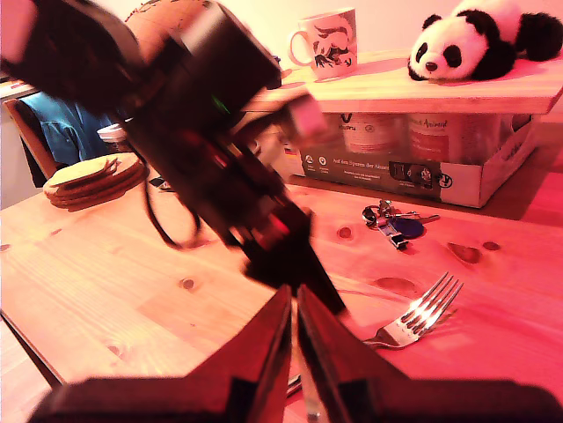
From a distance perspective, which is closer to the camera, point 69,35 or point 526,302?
point 69,35

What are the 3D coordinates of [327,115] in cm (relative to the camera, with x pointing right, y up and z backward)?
(5.8, 13.7, -56.8)

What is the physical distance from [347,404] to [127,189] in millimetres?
784

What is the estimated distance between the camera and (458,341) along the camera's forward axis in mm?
317

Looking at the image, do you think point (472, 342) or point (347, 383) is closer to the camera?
point (347, 383)

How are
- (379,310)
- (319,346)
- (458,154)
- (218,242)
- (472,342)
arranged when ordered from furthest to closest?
(218,242) → (458,154) → (379,310) → (472,342) → (319,346)

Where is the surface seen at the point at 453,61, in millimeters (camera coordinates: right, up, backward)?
(177, 159, -427)

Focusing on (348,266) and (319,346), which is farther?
(348,266)

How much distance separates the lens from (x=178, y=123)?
0.259 meters

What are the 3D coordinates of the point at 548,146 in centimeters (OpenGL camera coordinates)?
(37.5, 9.3, -57.6)

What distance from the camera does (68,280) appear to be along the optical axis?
523 millimetres

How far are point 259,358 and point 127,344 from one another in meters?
0.356

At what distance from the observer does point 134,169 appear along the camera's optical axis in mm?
806

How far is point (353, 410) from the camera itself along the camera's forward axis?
0.206 feet

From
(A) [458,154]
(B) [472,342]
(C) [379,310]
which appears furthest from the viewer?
(A) [458,154]

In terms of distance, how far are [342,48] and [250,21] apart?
496 mm

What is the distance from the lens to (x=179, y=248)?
1.750 feet

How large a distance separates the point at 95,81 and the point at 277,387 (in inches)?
8.72

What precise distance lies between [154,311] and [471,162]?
390 millimetres

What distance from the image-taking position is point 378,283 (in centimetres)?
39.4

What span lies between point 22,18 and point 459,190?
0.440 m

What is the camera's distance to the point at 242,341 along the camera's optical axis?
0.093m

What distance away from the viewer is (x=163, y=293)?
0.453 metres
